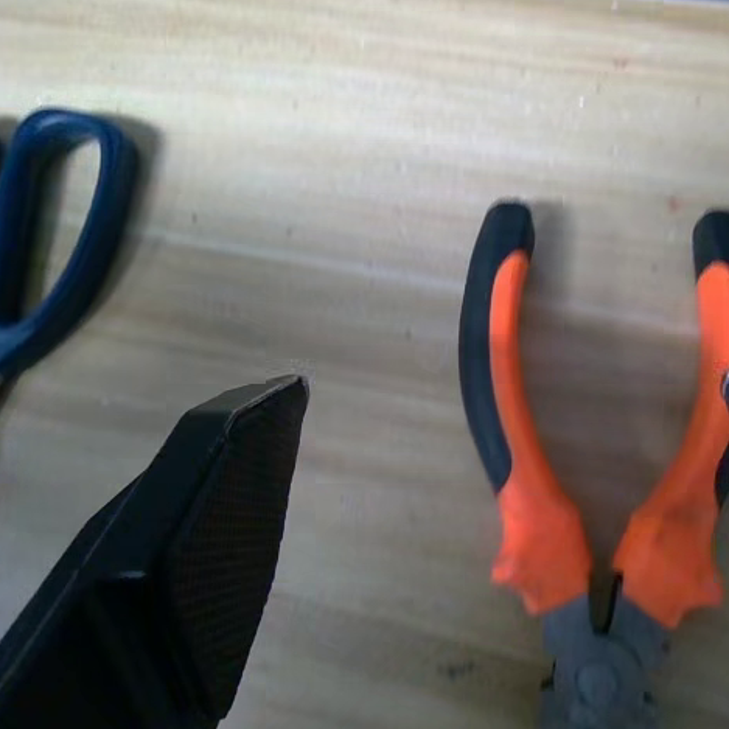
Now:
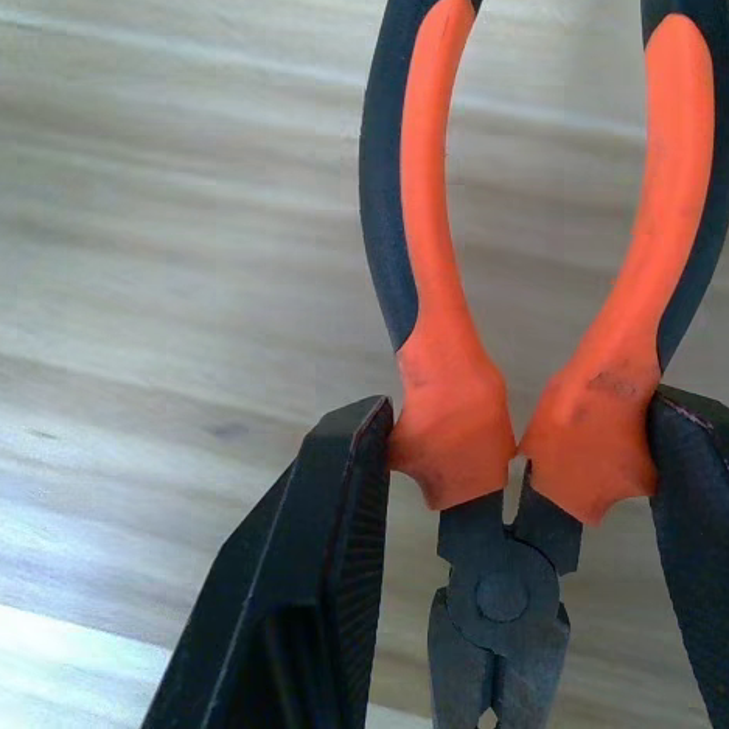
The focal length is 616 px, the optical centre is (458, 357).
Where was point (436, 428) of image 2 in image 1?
moved
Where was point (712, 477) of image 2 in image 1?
on the gripper
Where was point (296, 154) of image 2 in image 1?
hidden
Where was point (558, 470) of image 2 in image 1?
moved
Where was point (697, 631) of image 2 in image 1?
on the gripper
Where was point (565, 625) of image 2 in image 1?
on the gripper
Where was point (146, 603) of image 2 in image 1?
out of view
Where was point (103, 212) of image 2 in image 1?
hidden
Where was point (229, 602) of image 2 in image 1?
on the gripper
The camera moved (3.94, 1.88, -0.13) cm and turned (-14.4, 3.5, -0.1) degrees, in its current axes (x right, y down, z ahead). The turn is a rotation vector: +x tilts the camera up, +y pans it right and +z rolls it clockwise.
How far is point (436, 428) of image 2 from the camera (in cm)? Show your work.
Match in image 1: it moved, so can't triangulate
Depth by eye ≈ 8.8 cm
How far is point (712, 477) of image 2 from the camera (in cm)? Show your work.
Match in image 1: it moves with the camera, so can't triangulate
Depth by eye ≈ 7.2 cm
